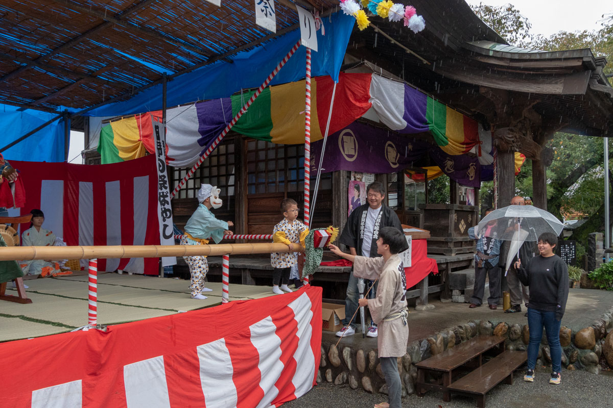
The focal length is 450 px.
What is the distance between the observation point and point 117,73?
23.3 ft

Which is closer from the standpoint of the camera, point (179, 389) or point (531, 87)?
point (179, 389)

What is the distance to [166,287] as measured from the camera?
599cm

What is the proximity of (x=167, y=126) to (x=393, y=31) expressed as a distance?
4026 mm

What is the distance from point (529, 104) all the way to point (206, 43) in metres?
5.69

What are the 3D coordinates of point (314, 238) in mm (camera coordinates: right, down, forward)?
(92, 378, 4957)

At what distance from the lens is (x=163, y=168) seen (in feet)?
23.3

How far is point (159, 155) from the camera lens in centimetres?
711

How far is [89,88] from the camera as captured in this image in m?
7.62

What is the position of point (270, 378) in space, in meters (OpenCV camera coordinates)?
(-0.36, 1.75, 4.54)

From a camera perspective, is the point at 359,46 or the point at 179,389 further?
the point at 359,46

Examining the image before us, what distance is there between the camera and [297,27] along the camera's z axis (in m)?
5.80

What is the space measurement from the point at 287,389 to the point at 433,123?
16.5 ft

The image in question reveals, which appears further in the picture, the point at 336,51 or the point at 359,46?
the point at 359,46

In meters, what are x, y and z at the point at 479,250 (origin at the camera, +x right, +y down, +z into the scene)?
(2.96, 0.80, 7.70)

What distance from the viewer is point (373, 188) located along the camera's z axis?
5383 millimetres

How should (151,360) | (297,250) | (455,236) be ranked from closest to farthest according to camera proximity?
1. (151,360)
2. (297,250)
3. (455,236)

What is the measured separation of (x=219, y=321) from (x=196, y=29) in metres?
3.71

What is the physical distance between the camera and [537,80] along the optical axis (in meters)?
7.29

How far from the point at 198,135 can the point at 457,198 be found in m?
7.31

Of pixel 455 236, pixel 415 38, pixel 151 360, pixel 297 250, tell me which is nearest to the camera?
pixel 151 360

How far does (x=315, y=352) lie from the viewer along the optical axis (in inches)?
211

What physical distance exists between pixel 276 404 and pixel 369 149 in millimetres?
5002
